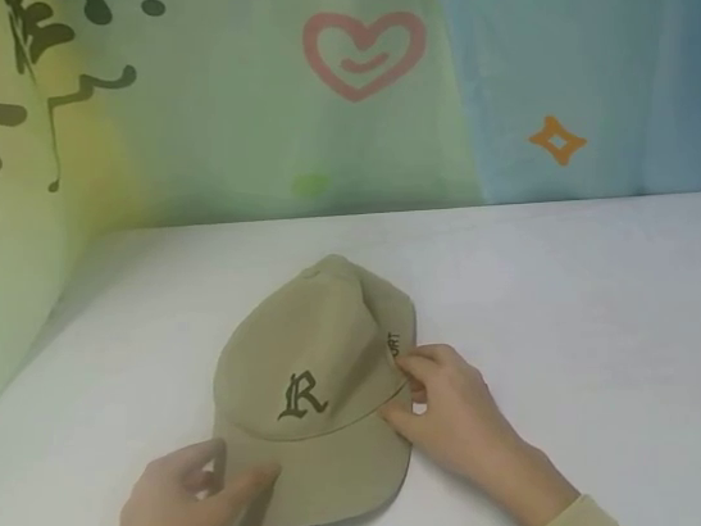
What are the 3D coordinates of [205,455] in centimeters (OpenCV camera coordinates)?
(-10.9, 16.9, 55.8)

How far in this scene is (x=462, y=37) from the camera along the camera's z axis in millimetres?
574

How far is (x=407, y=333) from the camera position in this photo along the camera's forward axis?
2.055ft

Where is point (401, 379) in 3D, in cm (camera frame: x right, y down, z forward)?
(4.8, 11.7, 59.1)

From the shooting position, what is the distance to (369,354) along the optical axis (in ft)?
1.892

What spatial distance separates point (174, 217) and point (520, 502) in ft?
1.788

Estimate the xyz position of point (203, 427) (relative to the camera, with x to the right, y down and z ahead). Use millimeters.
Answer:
(-133, 173, 670)

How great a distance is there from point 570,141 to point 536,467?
0.372 metres

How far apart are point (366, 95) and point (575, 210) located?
0.272 meters

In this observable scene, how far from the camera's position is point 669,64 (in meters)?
0.531

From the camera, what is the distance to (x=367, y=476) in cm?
53.1

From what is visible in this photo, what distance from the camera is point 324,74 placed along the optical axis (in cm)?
64.8

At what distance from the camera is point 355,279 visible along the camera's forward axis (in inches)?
23.88

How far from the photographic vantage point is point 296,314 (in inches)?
23.23

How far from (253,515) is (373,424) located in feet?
0.375

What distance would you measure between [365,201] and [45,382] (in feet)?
1.220

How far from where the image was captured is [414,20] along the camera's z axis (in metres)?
0.597

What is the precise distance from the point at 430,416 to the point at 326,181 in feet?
1.189
